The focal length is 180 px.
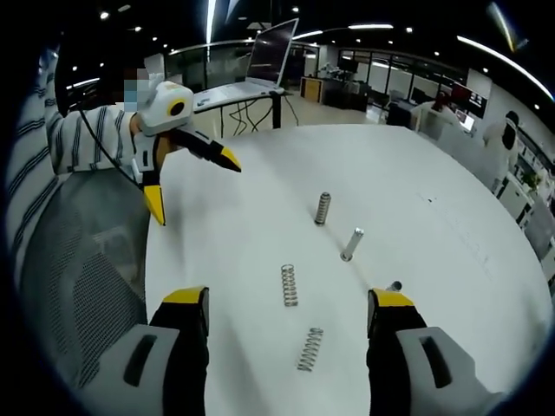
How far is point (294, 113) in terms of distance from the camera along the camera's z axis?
128.44 inches

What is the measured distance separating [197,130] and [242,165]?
0.162m

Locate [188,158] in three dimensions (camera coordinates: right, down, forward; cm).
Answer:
(-26.6, -14.8, 44.4)

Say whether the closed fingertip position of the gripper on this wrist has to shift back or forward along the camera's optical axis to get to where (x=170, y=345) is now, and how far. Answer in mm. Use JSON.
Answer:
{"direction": "back", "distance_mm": 87}

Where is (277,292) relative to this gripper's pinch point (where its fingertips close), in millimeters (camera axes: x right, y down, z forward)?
(-12, 35, 79)

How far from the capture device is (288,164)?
416mm

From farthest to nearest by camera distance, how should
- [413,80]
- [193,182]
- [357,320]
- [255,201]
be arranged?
[413,80] → [193,182] → [255,201] → [357,320]

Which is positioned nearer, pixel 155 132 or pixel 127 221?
pixel 155 132

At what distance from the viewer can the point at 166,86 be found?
0.156 meters

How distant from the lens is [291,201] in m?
0.323

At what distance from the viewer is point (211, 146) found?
260 mm

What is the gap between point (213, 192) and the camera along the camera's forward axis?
33.5 cm

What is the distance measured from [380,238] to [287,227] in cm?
15.1

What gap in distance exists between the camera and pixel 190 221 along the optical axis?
0.921 feet

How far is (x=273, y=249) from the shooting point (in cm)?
25.0

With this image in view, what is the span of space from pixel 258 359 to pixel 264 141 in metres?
0.513

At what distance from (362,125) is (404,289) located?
2.445ft

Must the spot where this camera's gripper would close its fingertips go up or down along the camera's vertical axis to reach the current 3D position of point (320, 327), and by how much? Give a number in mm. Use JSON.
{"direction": "down", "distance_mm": 68}

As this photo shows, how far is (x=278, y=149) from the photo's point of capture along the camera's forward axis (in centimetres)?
47.1

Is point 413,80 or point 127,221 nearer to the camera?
point 127,221

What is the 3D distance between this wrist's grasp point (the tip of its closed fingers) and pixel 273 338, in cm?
8.6

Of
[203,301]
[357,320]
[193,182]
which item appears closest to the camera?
[203,301]

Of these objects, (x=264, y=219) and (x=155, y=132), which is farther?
(x=264, y=219)

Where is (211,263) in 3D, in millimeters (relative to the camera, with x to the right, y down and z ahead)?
(-100, 70, 229)

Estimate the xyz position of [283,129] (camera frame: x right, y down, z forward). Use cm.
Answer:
(-0.6, -28.3, 59.0)

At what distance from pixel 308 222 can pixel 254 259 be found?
10.4 cm

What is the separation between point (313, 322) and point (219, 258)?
0.481ft
